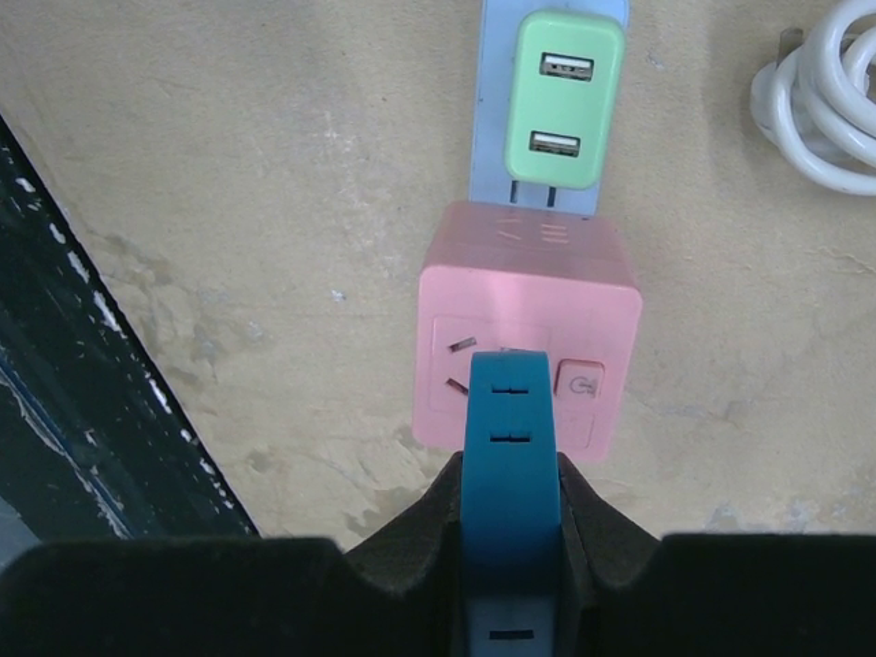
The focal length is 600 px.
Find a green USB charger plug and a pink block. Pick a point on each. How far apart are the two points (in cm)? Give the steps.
Green USB charger plug: at (571, 44), depth ~ 13.7 cm
Pink block: at (527, 274), depth ~ 15.2 cm
Offset in the image plane ~ 5.3 cm
Depth offset = 15.2 - 13.7 = 1.5 cm
Straight-line distance = sqrt(offset in the image plane**2 + depth offset**2) = sqrt(5.3**2 + 1.5**2) = 5.5 cm
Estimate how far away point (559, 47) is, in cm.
13.7
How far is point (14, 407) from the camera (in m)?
0.277
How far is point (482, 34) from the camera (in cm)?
17.7
